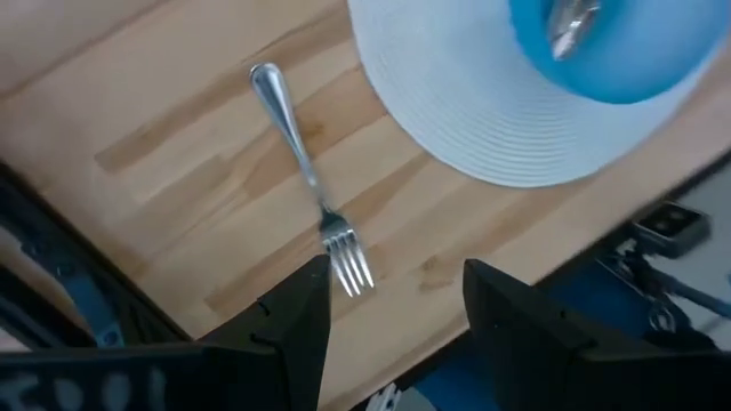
What distance separates the point at 620,110 from the camera?

I'd estimate 34.2 centimetres.

What distance separates the point at 548,380 from the camera?

I'd estimate 6.5 centimetres.

What distance separates the point at 692,222 from the camera?

I'd estimate 37.0 centimetres.

What distance separates the point at 87,118 from the camera?

I'd estimate 24.8 centimetres.

What distance separates the point at 99,325 from the camera?

I'd estimate 25.4 centimetres.

What distance separates the point at 256,207 from the camera?

I'd estimate 29.4 centimetres.

